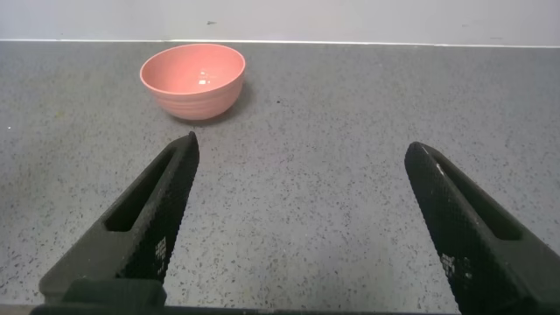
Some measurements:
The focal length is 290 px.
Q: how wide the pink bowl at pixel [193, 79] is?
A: About 134mm
